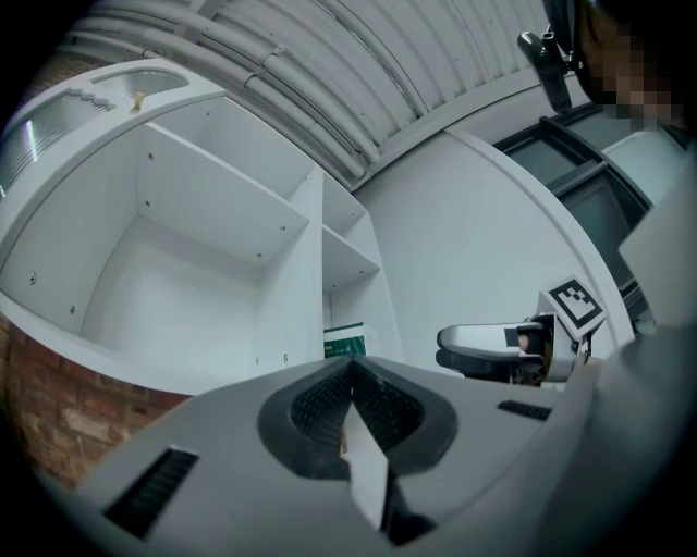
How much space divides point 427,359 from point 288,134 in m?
1.409

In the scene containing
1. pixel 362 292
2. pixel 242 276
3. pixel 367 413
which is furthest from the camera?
pixel 362 292

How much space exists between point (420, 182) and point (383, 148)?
0.475 meters

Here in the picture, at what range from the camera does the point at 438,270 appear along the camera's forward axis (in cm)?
68.6

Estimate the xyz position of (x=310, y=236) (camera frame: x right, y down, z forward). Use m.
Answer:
(-0.075, -0.086, 0.316)

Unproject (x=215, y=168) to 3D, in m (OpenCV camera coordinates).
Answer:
(-0.223, -0.187, 0.198)

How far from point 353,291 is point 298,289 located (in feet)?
0.986

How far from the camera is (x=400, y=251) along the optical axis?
85.4 centimetres

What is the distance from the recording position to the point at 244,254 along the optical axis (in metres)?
0.390

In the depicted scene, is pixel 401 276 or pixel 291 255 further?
pixel 401 276

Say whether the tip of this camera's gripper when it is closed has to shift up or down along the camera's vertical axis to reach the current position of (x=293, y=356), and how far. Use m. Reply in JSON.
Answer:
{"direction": "down", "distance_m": 0.066}

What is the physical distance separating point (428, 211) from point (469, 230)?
25.9 cm

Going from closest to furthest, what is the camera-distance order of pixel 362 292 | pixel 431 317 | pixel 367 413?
pixel 367 413 → pixel 362 292 → pixel 431 317

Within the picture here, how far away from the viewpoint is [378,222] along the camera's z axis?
103.7cm

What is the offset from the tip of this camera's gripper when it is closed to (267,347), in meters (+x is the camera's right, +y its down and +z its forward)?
(-0.167, 0.081, 0.181)

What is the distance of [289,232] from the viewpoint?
35.2 cm

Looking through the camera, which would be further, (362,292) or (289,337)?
(362,292)

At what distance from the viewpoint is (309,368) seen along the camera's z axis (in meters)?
0.089

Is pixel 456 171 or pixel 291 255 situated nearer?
pixel 291 255

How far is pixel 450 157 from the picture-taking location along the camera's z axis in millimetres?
812

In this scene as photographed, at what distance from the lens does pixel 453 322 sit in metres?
0.575

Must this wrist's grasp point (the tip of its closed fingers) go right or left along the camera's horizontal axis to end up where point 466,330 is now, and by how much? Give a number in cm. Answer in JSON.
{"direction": "right", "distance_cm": 10.2}

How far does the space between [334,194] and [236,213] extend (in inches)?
15.28

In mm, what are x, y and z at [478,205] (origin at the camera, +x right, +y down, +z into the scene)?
(629, -362, 632)

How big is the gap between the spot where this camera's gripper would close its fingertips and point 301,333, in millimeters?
157

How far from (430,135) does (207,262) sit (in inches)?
59.85

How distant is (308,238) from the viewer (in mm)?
318
